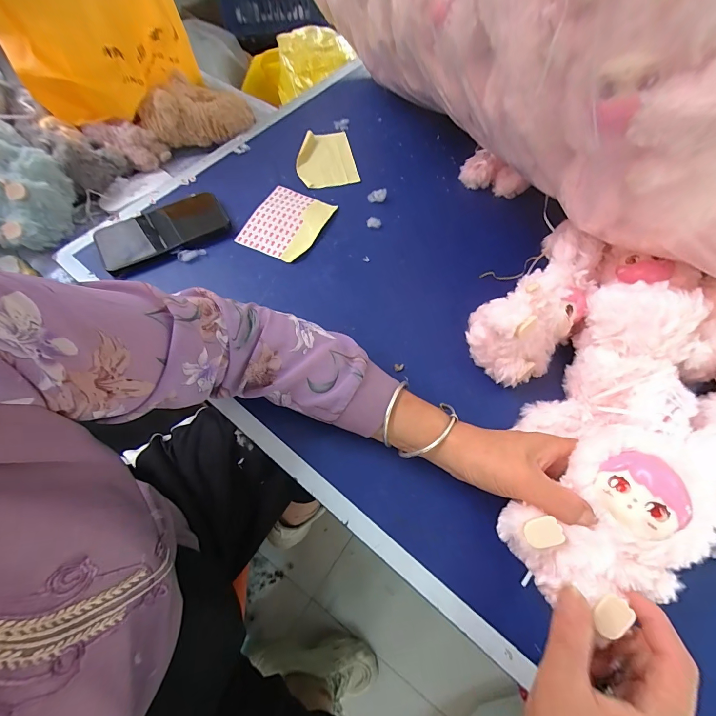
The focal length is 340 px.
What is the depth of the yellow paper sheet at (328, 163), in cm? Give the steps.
Opposite edges: (295, 168), (357, 169)
Actual size ≈ 9.7 cm
Apparent size = √((357 − 295)² + (169 − 168)²) = 62 px
Depth = focal length × actual size ÷ apparent size = 340 × 9.7 ÷ 62 = 53.2 cm
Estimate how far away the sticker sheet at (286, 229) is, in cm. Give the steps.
Opposite edges: (235, 241), (337, 207)
Actual size ≈ 15.3 cm
Apparent size = √((337 − 235)² + (241 − 207)²) = 108 px
Depth = focal length × actual size ÷ apparent size = 340 × 15.3 ÷ 108 = 48.2 cm
